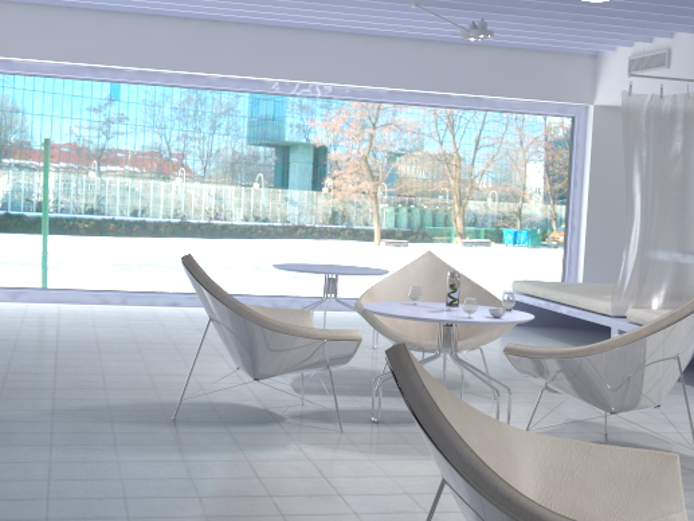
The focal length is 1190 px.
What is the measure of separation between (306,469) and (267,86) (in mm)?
6237

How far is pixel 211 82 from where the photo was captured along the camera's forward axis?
1028 centimetres

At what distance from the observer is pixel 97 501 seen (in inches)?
158

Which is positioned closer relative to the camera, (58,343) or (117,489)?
(117,489)

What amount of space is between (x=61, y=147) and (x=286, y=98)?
7.42 feet

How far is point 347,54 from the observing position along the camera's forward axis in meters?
10.4

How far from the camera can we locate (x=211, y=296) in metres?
5.27

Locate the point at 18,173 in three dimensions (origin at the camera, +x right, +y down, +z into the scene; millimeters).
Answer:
(-3148, -831, 11550)

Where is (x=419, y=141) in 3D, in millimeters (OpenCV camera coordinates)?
(760, -1242, 12423)

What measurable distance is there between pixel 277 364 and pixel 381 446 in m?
0.60

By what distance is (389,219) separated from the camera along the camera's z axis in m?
12.4

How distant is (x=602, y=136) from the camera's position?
11.0 metres

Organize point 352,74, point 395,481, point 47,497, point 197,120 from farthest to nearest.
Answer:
point 197,120 → point 352,74 → point 395,481 → point 47,497

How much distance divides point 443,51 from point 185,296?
3.13 m

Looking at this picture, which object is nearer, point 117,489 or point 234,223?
point 117,489

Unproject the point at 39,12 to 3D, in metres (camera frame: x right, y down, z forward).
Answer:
(-2.50, -2.01, 9.78)

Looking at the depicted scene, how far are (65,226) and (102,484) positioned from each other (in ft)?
25.4

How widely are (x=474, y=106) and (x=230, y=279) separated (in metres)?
3.10

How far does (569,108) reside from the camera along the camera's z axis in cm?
1104

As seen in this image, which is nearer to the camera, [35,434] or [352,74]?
[35,434]

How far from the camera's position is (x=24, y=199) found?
38.0ft

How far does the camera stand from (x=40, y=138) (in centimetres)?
1158

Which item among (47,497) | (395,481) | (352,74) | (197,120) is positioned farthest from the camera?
(197,120)
